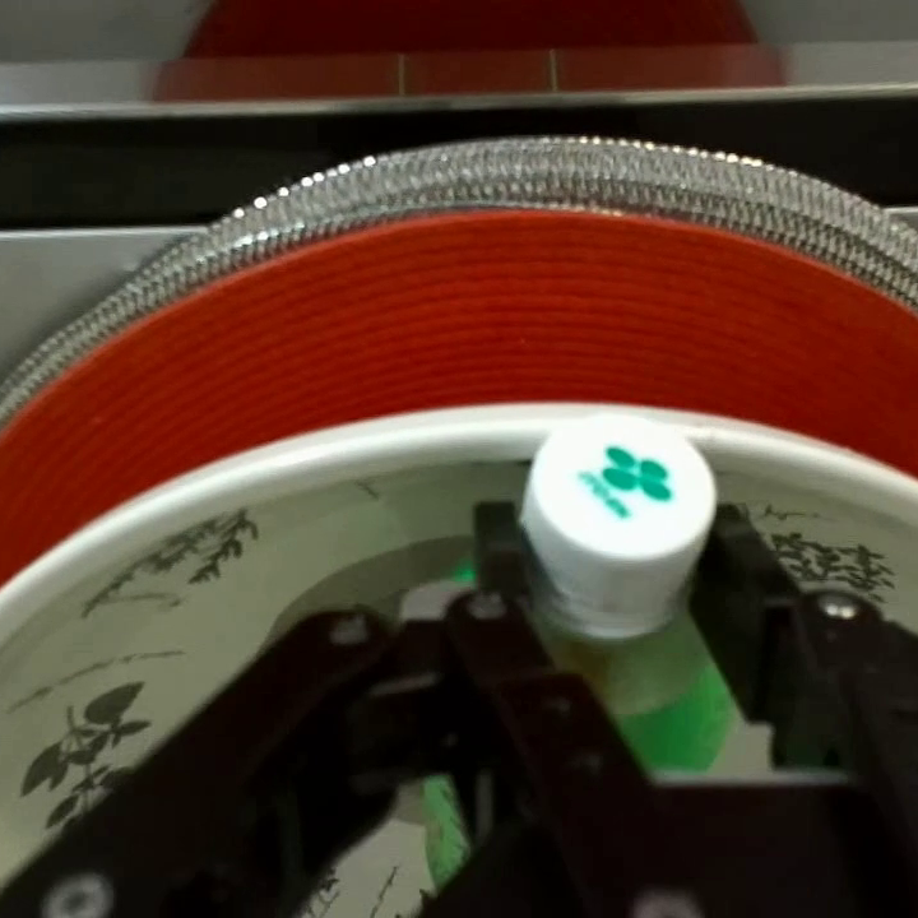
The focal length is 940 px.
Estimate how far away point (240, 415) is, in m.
0.241
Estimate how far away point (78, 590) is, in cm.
20.1
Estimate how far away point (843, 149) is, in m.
0.224
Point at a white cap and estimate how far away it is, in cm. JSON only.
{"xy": [619, 511], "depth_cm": 15.1}
